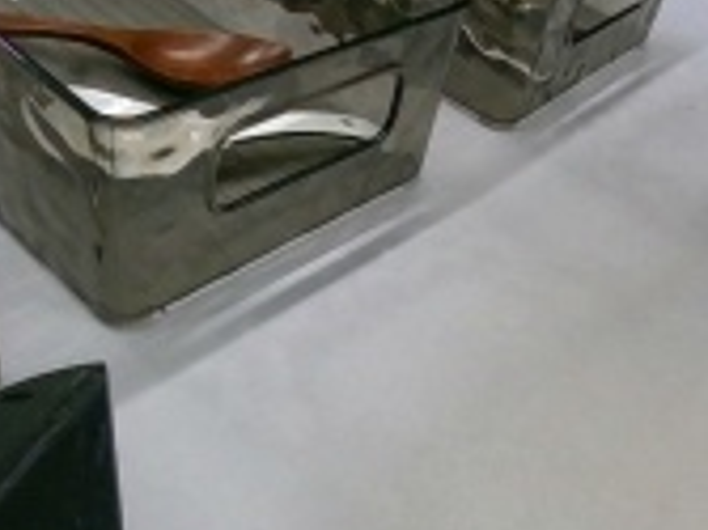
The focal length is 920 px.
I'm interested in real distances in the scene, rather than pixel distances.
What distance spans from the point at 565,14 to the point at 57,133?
0.23 m

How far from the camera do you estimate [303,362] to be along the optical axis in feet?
0.96

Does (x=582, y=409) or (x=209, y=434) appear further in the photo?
(x=582, y=409)

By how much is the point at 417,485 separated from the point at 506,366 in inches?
2.40

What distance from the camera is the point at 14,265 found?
30.4 centimetres

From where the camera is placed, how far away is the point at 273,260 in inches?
12.78

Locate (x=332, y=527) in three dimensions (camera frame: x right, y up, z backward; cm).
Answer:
(-0.6, -7.2, -24.7)

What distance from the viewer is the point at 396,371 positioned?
296 mm

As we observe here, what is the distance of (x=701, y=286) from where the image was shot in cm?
35.5

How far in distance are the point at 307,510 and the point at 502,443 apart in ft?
0.22

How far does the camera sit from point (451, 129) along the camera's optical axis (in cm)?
40.8

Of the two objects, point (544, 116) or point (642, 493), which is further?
point (544, 116)

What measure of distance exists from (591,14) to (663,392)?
0.19 meters

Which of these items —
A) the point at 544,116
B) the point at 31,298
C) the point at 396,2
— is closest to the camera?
the point at 31,298

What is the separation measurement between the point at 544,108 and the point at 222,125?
21.2 centimetres

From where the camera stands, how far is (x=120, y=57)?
1.266 feet

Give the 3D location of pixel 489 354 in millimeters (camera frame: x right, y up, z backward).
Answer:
(46, -30, -308)

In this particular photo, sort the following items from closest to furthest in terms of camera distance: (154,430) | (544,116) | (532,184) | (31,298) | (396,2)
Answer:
(154,430) < (31,298) < (396,2) < (532,184) < (544,116)

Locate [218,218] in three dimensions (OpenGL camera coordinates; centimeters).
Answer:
(-4.2, 1.4, -29.1)

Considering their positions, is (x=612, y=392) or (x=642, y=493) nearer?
(x=642, y=493)

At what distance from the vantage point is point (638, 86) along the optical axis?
46.5 centimetres

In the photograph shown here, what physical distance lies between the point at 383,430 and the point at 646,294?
129 millimetres

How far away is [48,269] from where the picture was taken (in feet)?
1.00
